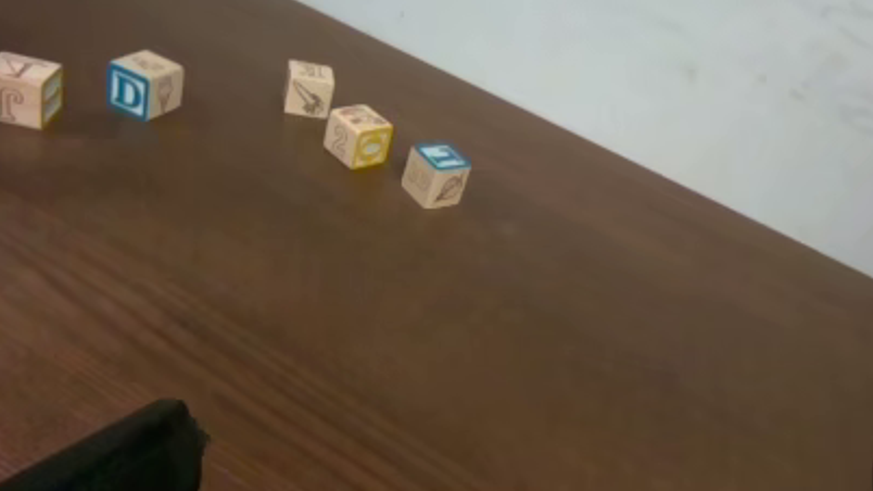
How much space is there between your fingertips and the tan cube at <311, 77>? Answer in a sentence.
The gap from the gripper tips to the tan cube at <311, 77> is around 17.6 inches.
How far is the pale block at <16, 81> displaced sideways from the gripper fingers? Answer in a sentence.
Laterally, the pale block at <16, 81> lies away from the gripper tips by 11.1 inches left.
left shift needed to align gripper with the snail block at <142, 74>?
yes
find the forward offset of the pale block at <16, 81> from the fingertips along the tool axis
Answer in a sentence.
Depth-wise, along the approach, the pale block at <16, 81> lies in front of the fingers by 11.5 inches.
In the approach direction, what's the distance between the fingertips and the snail block at <142, 74>? Answer in a sentence.
Moving straight along its axis, the tool tip reaches the level of the snail block at <142, 74> after 13.3 inches.
